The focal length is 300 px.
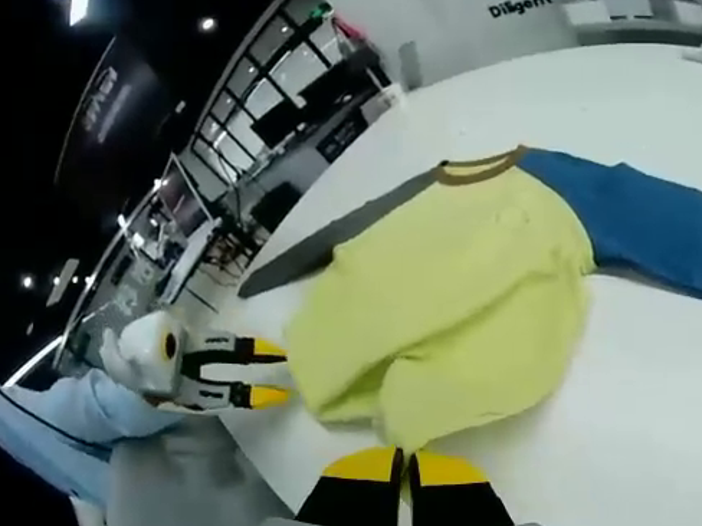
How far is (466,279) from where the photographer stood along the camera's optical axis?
0.241m

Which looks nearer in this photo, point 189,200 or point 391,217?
point 391,217

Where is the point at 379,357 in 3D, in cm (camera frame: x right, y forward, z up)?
(2.2, 23.2, -7.5)

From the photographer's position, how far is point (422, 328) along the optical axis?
0.752ft

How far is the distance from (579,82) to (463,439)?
2.064ft

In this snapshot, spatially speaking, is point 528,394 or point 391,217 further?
point 391,217

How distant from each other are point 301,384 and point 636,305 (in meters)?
0.289

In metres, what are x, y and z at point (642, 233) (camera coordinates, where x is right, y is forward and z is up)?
(0.220, 0.154, 0.035)

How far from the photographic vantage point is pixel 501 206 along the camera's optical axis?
0.283 meters

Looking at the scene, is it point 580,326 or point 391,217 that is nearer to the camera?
point 580,326

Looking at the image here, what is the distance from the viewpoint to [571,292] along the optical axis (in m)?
0.172

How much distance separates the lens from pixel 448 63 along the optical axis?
2.060 metres

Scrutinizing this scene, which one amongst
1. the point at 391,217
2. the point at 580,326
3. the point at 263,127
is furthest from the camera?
the point at 263,127

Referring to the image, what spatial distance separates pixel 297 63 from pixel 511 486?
14.964ft

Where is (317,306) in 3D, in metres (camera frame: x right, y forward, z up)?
(-0.041, 0.358, -0.051)

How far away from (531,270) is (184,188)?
846 mm

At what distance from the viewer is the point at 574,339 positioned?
15.3 cm

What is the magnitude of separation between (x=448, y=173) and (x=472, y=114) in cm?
24.5

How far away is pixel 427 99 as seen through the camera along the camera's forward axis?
83.0 centimetres

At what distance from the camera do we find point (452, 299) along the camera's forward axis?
0.234 meters

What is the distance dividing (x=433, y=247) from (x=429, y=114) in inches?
21.30

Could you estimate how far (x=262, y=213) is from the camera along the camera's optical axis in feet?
9.260

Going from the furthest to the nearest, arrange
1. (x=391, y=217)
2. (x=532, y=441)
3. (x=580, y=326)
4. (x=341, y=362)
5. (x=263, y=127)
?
(x=263, y=127)
(x=391, y=217)
(x=341, y=362)
(x=580, y=326)
(x=532, y=441)
